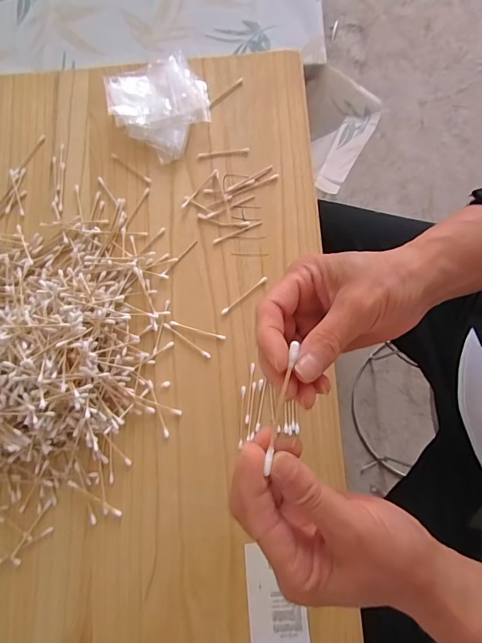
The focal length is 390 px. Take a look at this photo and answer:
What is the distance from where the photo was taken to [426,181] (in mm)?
1004

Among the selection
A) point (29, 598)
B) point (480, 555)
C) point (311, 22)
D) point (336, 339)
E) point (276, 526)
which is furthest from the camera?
point (311, 22)

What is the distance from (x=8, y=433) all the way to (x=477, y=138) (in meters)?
1.23

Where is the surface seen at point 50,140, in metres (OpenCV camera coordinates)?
(-0.263, -0.250, 0.541)

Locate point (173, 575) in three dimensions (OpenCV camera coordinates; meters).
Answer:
(-0.075, 0.279, 0.432)

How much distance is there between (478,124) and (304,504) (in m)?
1.21

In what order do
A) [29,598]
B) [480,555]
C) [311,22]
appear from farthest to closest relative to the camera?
[311,22], [29,598], [480,555]

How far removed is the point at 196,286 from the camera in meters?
0.49

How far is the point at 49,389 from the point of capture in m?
0.42

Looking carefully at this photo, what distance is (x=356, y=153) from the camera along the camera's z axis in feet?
2.58

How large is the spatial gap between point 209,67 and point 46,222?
312mm

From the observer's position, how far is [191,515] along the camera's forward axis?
44.5 cm

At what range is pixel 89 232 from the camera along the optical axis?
0.51 m

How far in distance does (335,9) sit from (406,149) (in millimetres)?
482

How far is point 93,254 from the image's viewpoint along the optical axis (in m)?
0.51

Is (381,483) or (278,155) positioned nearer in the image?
(278,155)

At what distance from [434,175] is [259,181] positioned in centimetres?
70.8

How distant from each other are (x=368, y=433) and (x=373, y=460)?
0.197 feet

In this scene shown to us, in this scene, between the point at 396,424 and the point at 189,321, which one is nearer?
the point at 189,321

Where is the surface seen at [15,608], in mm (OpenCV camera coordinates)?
(-245, 312, 426)

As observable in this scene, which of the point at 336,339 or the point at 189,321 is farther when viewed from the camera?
the point at 189,321

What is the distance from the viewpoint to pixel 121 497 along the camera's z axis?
44.8cm

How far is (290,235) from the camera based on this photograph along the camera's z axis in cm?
50.9
